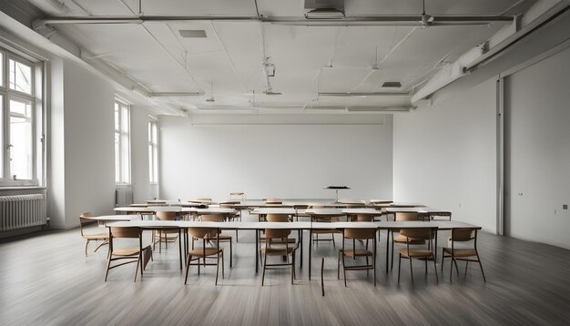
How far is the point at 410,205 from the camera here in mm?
8953

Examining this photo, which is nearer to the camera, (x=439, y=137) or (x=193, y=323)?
(x=193, y=323)

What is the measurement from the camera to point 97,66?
8.95 meters

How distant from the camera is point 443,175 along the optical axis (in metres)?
11.3

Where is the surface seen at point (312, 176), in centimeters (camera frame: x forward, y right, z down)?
(1602, 124, 59)

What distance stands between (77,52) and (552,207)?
1049 cm

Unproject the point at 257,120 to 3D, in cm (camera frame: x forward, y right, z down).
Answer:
(1614, -125, -190)

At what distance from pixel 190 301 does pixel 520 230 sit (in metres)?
7.38

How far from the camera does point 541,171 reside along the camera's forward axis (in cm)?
728

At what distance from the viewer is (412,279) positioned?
15.5 ft

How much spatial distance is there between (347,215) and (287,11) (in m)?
3.87

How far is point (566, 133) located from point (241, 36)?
6.53 m

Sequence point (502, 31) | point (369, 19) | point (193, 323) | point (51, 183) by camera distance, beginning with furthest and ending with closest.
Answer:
point (51, 183) > point (502, 31) > point (369, 19) > point (193, 323)

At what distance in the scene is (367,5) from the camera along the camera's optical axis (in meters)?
6.12

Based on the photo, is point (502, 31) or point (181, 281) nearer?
point (181, 281)

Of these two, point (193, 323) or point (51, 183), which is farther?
point (51, 183)

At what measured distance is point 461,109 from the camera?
33.7 feet

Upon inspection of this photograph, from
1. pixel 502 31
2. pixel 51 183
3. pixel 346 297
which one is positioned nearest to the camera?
pixel 346 297

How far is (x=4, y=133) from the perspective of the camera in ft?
24.3

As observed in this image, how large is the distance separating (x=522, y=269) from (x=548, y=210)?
101 inches

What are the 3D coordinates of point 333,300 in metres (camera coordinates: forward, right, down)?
(3.96, 0.54, 1.51)

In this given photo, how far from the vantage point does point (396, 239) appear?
5.48 m

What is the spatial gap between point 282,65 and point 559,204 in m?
6.82
